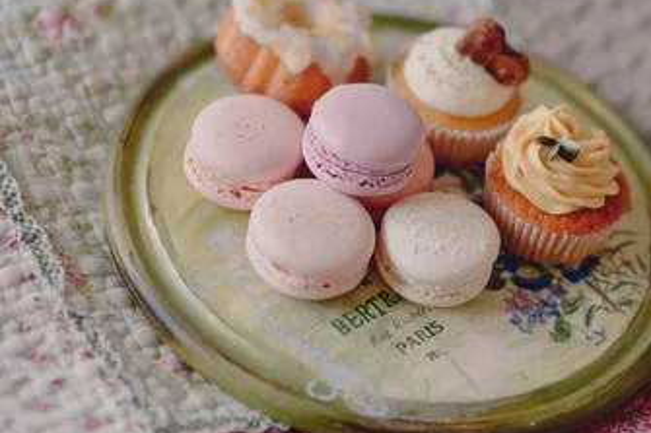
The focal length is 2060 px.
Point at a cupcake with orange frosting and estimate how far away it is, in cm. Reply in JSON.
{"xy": [554, 187], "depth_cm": 71.0}
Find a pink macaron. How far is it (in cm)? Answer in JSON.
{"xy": [309, 239], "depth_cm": 68.2}
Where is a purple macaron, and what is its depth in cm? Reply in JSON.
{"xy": [364, 140], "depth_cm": 69.4}
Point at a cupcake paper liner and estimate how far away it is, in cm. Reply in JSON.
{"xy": [541, 237], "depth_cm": 71.9}
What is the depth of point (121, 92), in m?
0.770
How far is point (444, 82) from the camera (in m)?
0.736
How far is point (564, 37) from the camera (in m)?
0.842
